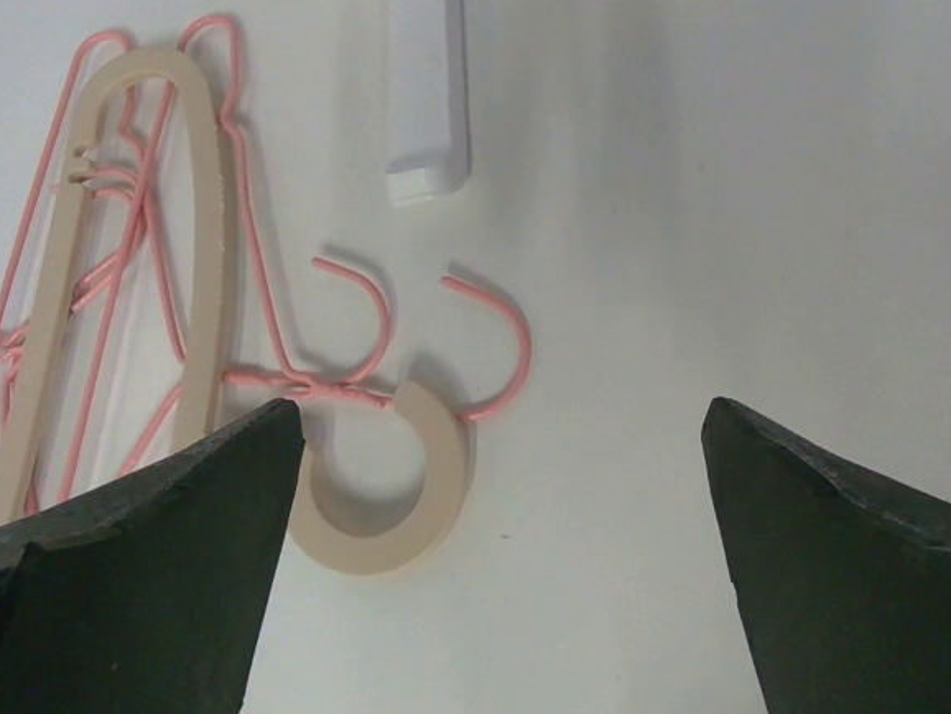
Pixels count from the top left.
* **distance, fingertips to the beige hook at pixel (361, 555):** 15.5 cm.
